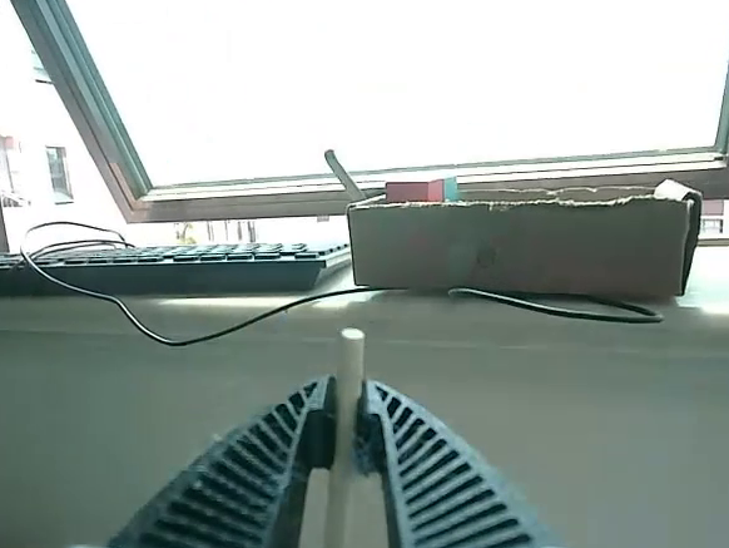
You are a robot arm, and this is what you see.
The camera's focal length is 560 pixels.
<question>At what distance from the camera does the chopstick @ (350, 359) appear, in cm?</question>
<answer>12.5 cm.</answer>
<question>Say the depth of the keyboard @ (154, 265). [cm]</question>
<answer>38.0 cm.</answer>
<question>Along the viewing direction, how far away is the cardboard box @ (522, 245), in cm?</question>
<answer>28.8 cm.</answer>
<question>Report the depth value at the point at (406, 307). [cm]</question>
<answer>31.6 cm.</answer>
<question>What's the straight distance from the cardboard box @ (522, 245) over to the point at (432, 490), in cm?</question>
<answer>21.5 cm.</answer>
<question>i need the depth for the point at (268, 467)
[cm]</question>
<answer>9.7 cm.</answer>
